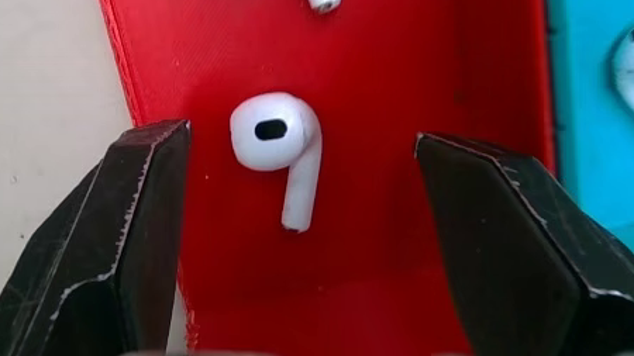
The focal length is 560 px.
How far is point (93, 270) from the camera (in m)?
0.061
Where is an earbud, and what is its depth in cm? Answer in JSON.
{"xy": [275, 128], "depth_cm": 10.9}
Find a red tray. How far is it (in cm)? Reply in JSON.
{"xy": [434, 38], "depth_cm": 11.9}
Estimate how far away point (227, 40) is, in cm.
11.7
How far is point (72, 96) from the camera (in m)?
0.117
